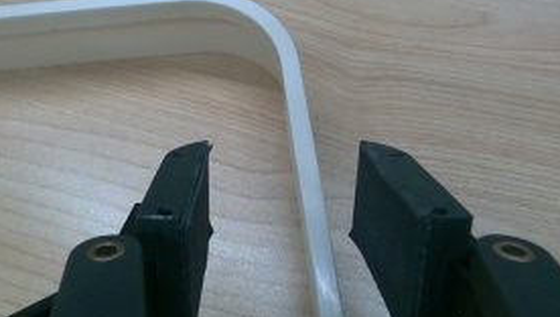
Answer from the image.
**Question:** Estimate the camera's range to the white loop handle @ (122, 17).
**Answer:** 158 millimeters

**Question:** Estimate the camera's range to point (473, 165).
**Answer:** 161 millimeters

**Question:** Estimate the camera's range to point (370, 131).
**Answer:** 167 millimeters

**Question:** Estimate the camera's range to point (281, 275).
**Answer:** 142 millimeters

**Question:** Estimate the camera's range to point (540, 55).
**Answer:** 184 millimeters

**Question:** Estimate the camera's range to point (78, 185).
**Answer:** 154 millimeters

